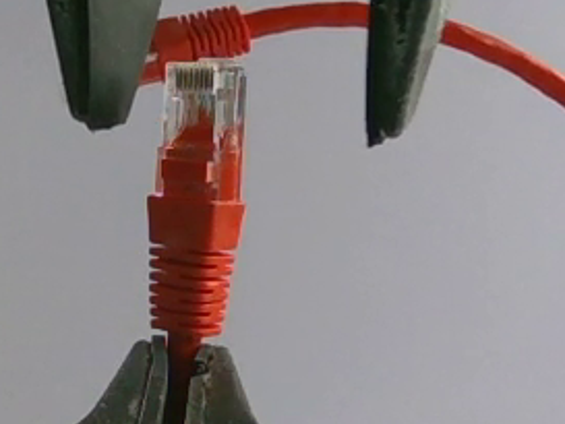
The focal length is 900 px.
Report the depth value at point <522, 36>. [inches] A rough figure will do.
The camera is 28 inches from point <522, 36>.
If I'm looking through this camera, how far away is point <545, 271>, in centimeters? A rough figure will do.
That's 71 centimeters.
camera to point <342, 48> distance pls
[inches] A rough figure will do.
Roughly 28 inches from the viewpoint.
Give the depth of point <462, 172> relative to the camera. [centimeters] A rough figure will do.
I'd estimate 72 centimeters.
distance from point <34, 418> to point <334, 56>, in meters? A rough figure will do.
~0.38 meters
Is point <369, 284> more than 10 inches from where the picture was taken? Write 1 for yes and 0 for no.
1
